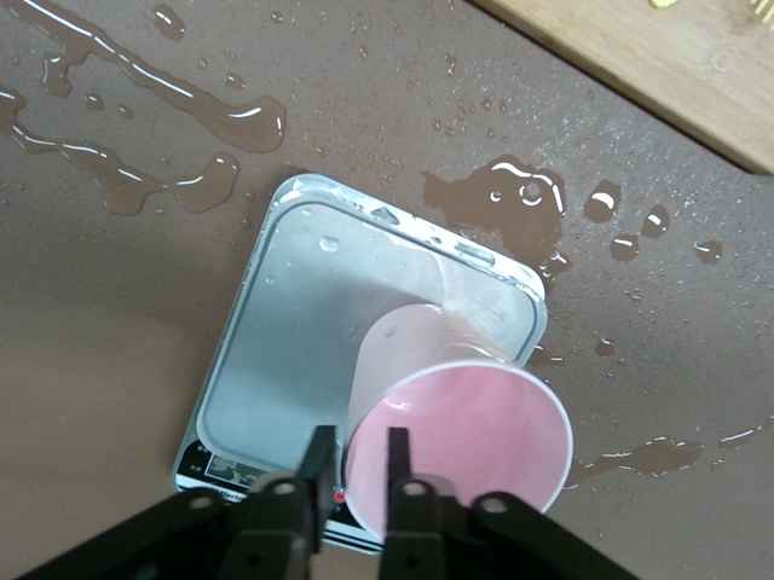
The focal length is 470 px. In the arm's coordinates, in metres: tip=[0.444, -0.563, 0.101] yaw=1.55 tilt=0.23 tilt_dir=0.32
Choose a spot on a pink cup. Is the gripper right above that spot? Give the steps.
Pink cup: pixel (487, 425)
Spot straight below the gripper: (361, 472)
Gap right in the picture: about 0.055 m
Gap up in the picture: about -0.007 m, ignoring height (the point only appears above the landing spot because of the viewpoint)
Picture right, in the arm's axes = (cos(yaw), sin(yaw)) = (cos(1.55), sin(1.55)) = (0.021, 1.000)
Picture up, in the arm's axes = (-sin(yaw), cos(yaw)) = (-1.000, 0.021)
Move = gap right * picture right + gap up * picture up = 0.055 * (0.021, 1.000) + (-0.007) * (-1.000, 0.021) = (0.008, 0.055) m
New position = tip + move = (0.444, -0.563) + (0.008, 0.055) = (0.452, -0.508) m
Distance to move = sqrt(0.008^2 + 0.055^2) = 0.056 m
Lined up (within 0.02 m)? 0.056 >= 0.02, so no
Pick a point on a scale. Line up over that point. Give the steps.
Scale: pixel (340, 259)
Spot straight below the gripper: (361, 472)
Gap right in the picture: about -0.005 m
Gap up in the picture: about 0.061 m
Picture right, in the arm's axes = (cos(yaw), sin(yaw)) = (cos(1.55), sin(1.55)) = (0.021, 1.000)
Picture up, in the arm's axes = (-sin(yaw), cos(yaw)) = (-1.000, 0.021)
Move = gap right * picture right + gap up * picture up = -0.005 * (0.021, 1.000) + 0.061 * (-1.000, 0.021) = (-0.061, -0.004) m
New position = tip + move = (0.444, -0.563) + (-0.061, -0.004) = (0.383, -0.567) m
Distance to move = sqrt((-0.061)^2 + (-0.004)^2) = 0.061 m
Lined up already (within 0.02 m)? 0.061 >= 0.02, so no
